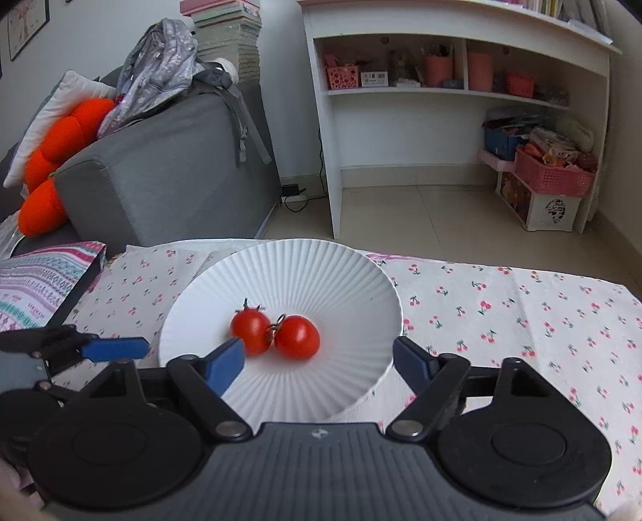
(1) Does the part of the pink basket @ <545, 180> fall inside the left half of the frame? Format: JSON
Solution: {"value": "no"}
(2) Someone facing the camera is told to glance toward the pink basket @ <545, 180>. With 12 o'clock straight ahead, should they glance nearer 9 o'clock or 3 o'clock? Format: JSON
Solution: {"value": "9 o'clock"}
